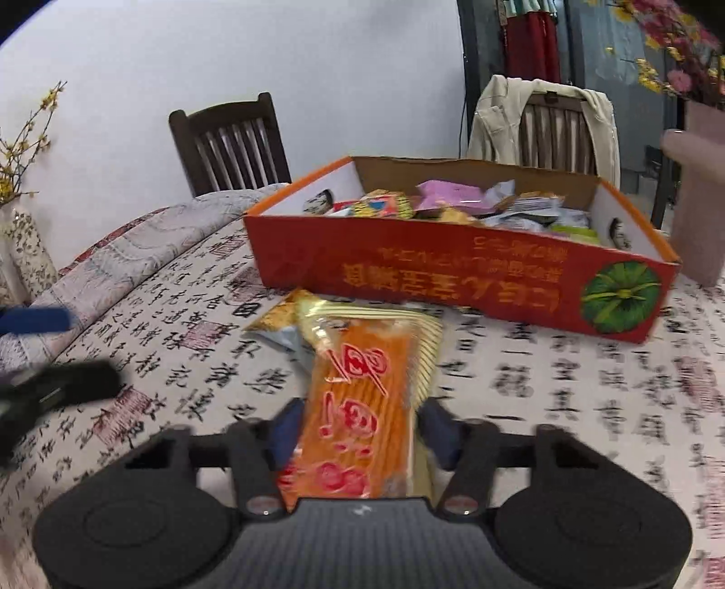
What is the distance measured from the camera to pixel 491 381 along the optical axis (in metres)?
0.180

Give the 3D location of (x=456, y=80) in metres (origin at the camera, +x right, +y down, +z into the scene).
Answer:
(0.450, -1.190, 1.259)

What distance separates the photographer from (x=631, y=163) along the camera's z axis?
1.323 metres

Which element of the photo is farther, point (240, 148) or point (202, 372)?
point (240, 148)

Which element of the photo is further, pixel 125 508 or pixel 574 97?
pixel 574 97

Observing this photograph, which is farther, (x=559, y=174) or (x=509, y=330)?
(x=559, y=174)

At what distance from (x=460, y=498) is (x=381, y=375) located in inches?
3.29

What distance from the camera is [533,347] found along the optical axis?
0.646ft

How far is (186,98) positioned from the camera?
64.6cm

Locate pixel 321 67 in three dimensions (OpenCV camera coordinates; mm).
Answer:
(-186, -1159, 1166)

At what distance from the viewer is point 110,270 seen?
1.198ft

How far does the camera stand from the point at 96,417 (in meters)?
0.182

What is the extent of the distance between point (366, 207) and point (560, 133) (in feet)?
3.063

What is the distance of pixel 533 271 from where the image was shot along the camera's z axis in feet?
0.613

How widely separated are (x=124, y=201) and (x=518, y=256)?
2.595 ft

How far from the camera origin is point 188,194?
0.757 meters

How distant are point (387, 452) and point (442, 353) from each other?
0.321 ft

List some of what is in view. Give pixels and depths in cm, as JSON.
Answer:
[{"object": "orange snack packet", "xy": [362, 407], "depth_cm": 13.0}, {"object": "table", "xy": [520, 376], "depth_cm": 18.0}]
